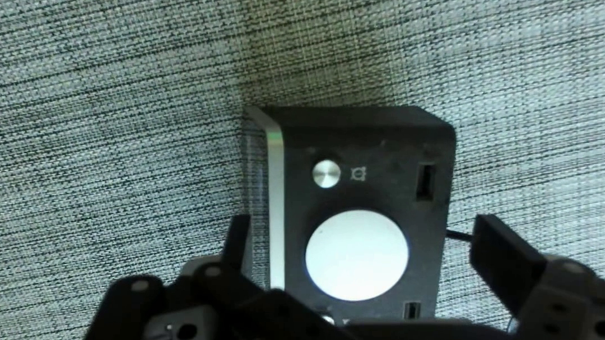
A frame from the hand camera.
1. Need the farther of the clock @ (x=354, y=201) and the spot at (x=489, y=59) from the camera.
spot at (x=489, y=59)
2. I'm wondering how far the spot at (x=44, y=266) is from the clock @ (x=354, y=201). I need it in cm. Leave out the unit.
18.8
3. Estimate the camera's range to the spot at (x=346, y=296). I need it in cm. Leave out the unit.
16.5
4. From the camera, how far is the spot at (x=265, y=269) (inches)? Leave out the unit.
7.1
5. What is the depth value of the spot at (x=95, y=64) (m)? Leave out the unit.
0.197
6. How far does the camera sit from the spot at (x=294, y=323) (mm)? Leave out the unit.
85
